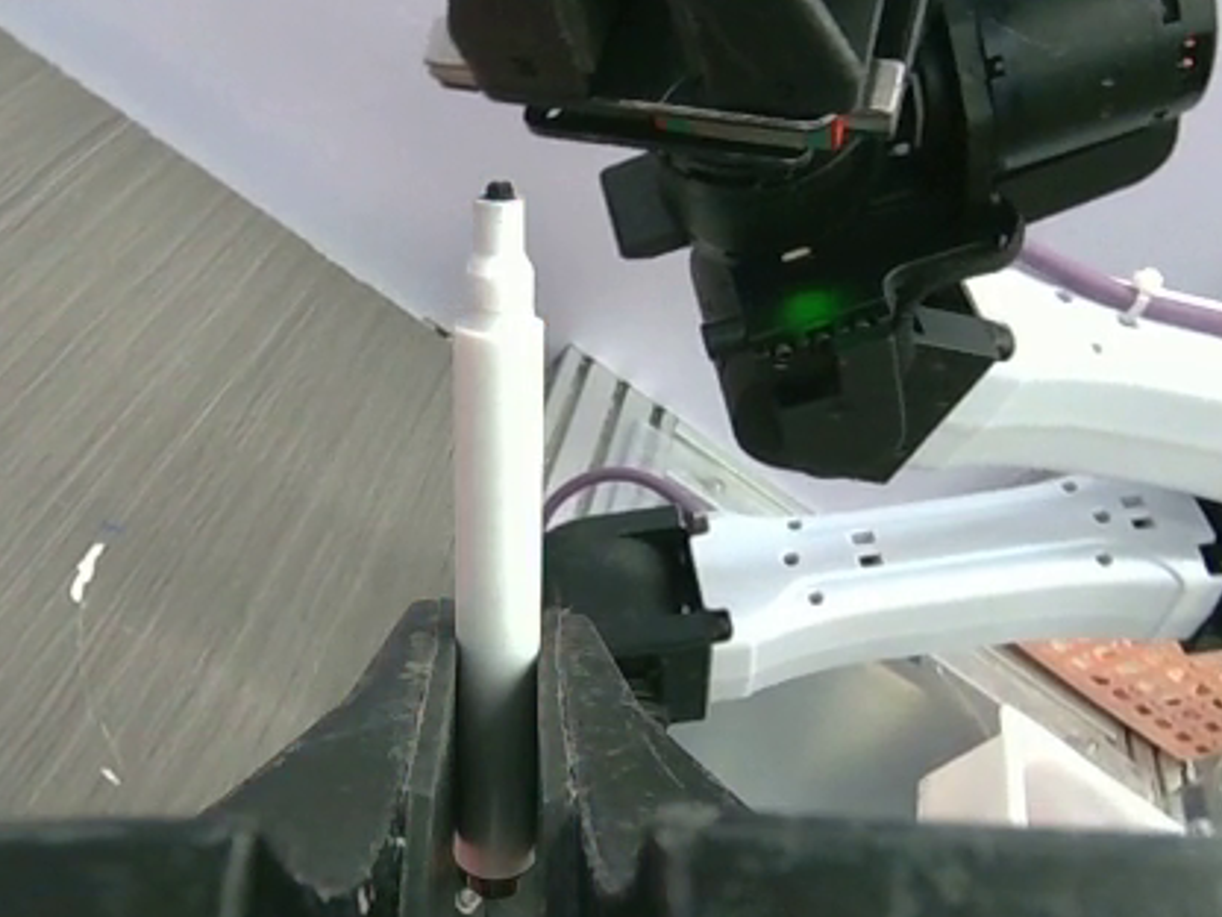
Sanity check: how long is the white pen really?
Maybe 7.5 centimetres.
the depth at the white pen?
11.3 centimetres from the camera.
